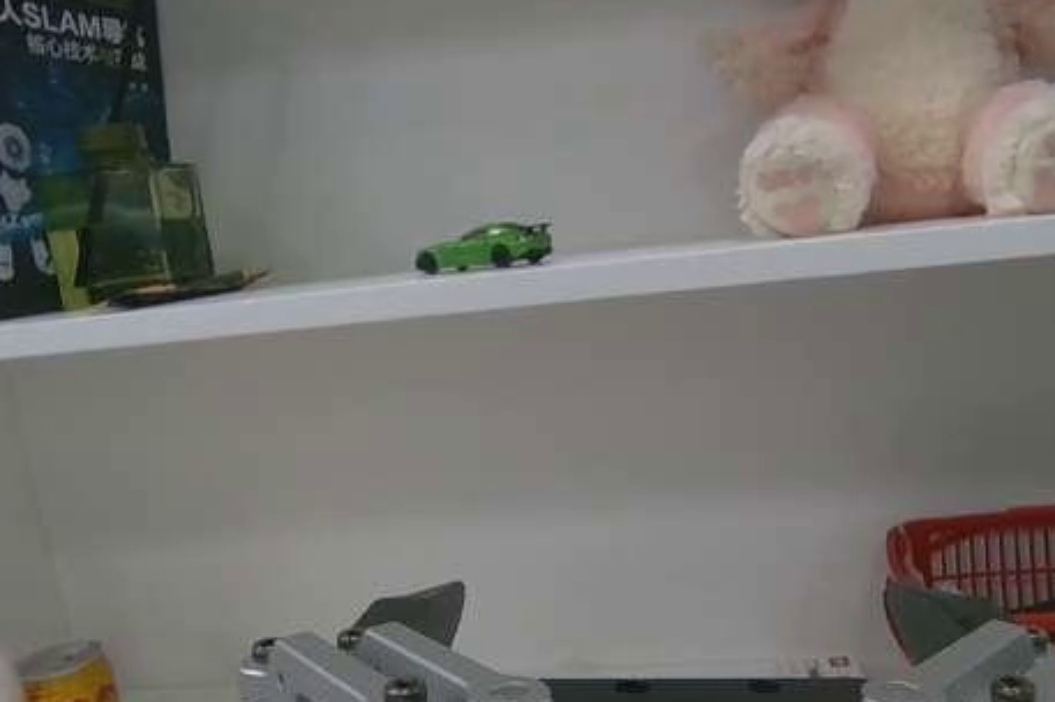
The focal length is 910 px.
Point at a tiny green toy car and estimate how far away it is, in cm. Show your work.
Pixel: (485, 245)
Edge pixels: (417, 254), (550, 239)
Apparent size = √((550 - 417)² + (254 - 239)²) = 134 px
Actual size ≈ 7.9 cm
Distance from the camera = focal length · actual size / apparent size = 910 · 7.9 / 134 = 53.6 cm
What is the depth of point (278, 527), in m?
0.765
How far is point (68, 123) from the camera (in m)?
0.618
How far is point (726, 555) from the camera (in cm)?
72.6
